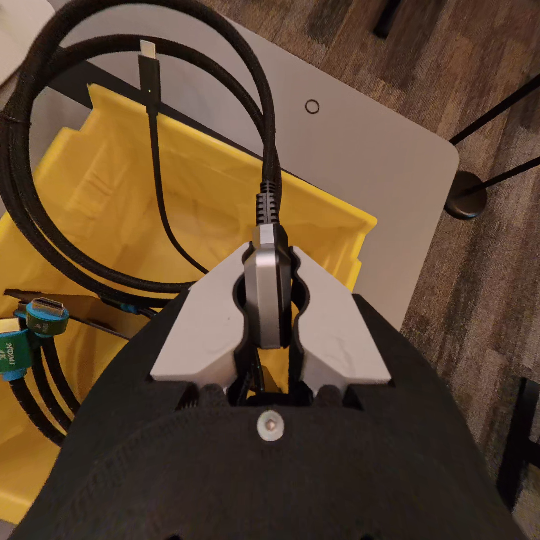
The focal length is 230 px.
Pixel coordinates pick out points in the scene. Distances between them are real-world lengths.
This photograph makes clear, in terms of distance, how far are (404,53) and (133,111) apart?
64.56 inches

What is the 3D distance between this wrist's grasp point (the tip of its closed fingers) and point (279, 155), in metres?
0.170

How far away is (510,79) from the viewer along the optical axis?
1.241 metres

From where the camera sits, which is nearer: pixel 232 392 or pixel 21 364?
pixel 232 392

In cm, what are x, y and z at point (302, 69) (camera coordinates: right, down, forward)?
(4.1, -25.4, 28.6)

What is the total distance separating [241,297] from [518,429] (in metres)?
1.560

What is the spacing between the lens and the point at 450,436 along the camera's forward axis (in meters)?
0.052

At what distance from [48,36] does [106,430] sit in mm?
173

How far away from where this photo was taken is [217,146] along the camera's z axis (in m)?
0.154

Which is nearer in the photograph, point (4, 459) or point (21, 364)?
point (21, 364)

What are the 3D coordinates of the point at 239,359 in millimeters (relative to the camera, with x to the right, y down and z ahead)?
(-10, 28, 71)

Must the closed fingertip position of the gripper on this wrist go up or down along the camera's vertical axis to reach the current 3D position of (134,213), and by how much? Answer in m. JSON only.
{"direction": "up", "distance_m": 0.041}

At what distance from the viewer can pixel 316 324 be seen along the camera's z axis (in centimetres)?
7.9

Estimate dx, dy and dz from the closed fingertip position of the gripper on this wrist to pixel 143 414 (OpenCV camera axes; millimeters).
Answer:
(-31, 50, -98)

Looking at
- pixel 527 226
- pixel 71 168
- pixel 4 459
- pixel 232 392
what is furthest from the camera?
pixel 527 226

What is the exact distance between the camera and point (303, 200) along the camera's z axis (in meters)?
0.169

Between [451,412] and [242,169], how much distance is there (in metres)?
0.167

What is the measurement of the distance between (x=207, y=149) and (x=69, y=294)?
0.541 feet

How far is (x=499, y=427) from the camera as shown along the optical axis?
3.288 feet

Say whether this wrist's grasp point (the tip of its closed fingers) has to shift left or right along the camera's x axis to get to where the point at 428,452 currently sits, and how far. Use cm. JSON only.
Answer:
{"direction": "right", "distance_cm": 3.3}

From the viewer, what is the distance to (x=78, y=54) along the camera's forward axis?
124 millimetres

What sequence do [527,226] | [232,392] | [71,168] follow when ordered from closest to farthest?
[232,392]
[71,168]
[527,226]

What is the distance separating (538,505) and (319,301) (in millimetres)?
1743

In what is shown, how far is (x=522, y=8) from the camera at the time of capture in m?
1.312

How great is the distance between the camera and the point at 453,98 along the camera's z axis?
1179mm

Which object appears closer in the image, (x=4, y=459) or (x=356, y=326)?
(x=356, y=326)

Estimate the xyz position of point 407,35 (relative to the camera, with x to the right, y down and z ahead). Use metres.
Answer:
(0.720, -1.225, 1.186)
